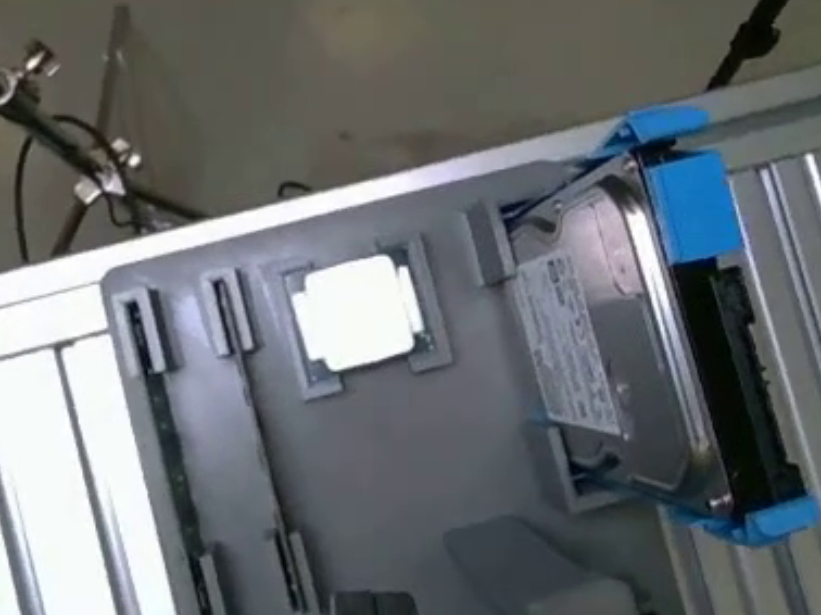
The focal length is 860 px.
Prompt: Planning a pinch grasp: is the square processor narrower than the 7 centimeters finger gap?
1) Yes
2) No
Response: 1

Prompt: How far does the camera sit from the blue caddy?
1) 4.8 centimeters
2) 2.2 centimeters
3) 22.8 centimeters
4) 10.5 centimeters
Response: 3

Prompt: What's the distance from my viewpoint to the grey tray?
1) 51.7 centimeters
2) 36.0 centimeters
3) 74.1 centimeters
Response: 2

